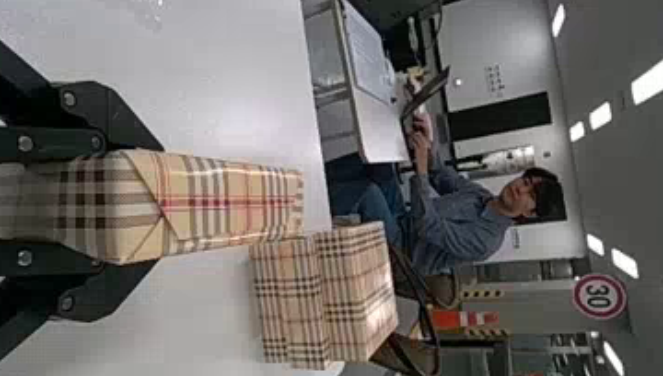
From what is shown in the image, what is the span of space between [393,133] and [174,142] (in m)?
1.185

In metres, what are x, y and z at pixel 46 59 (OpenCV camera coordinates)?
(-0.148, -0.067, 0.205)

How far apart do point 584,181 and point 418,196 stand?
26.725 ft

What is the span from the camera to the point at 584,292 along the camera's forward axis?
4002 mm

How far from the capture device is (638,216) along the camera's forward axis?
17.644 feet

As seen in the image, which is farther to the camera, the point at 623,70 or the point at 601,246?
the point at 601,246

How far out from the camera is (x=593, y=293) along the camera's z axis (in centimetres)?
398.5

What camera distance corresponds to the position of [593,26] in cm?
609.0

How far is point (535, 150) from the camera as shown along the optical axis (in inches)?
368.41

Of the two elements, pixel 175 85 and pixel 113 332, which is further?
pixel 175 85

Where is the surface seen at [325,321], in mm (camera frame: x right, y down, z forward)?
(-5, 105, 311)

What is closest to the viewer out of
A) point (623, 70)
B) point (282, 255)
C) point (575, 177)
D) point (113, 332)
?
point (113, 332)

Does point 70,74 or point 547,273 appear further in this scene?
point 547,273

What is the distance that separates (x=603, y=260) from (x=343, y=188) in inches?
310.97

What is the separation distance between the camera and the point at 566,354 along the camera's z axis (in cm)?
913.2

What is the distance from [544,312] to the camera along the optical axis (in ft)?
22.791

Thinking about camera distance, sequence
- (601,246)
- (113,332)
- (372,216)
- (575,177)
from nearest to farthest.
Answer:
1. (113,332)
2. (372,216)
3. (601,246)
4. (575,177)

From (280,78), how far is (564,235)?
10256mm

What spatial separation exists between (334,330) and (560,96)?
10340 mm

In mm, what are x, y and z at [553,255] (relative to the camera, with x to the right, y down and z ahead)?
(5117, 1558, 9235)

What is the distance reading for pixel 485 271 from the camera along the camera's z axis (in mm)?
9894

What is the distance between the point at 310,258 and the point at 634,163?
6365 millimetres

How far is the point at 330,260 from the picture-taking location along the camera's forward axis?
0.310 meters
